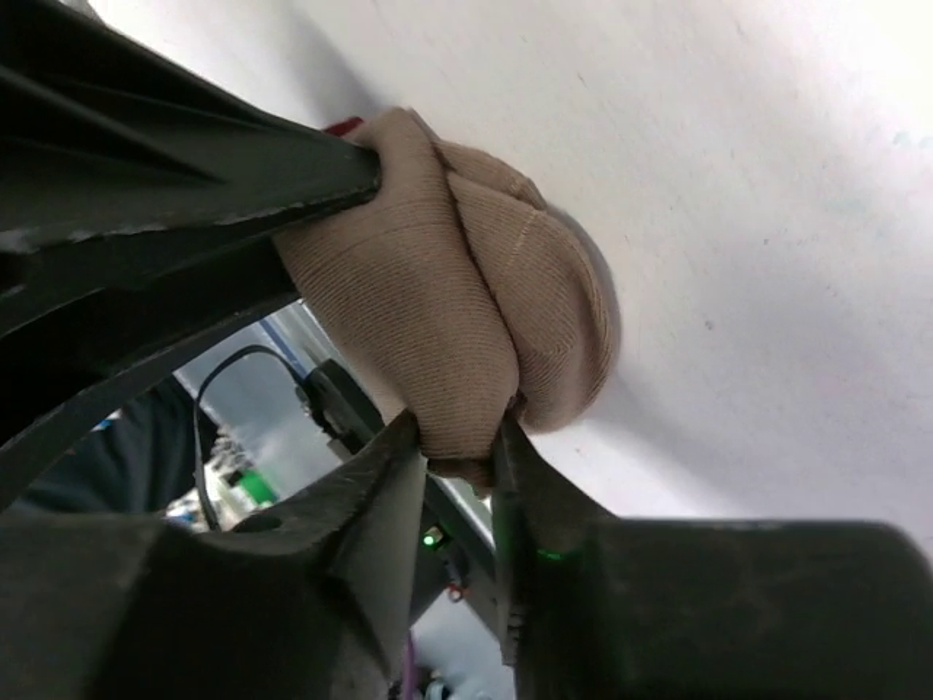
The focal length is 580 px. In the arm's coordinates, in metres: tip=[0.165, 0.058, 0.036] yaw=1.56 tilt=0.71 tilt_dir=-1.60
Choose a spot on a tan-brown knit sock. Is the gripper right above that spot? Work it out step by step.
Tan-brown knit sock: at (461, 299)
Going straight down, the gripper lands at: (528, 352)
Error right in the picture ≈ -0.002 m
Error up in the picture ≈ 0.037 m
Picture right, in the arm's axes = (cos(yaw), sin(yaw)) = (cos(1.56), sin(1.56)) = (0.011, 1.000)
Picture up, in the arm's axes = (-sin(yaw), cos(yaw)) = (-1.000, 0.011)
Move = error right * picture right + error up * picture up = -0.002 * (0.011, 1.000) + 0.037 * (-1.000, 0.011) = (-0.037, -0.002) m
Goal = tip + move = (0.165, 0.058) + (-0.037, -0.002) = (0.128, 0.056) m
Distance to move = sqrt((-0.037)^2 + (-0.002)^2) = 0.037 m
Lined up (within 0.02 m)? 0.037 >= 0.02, so no
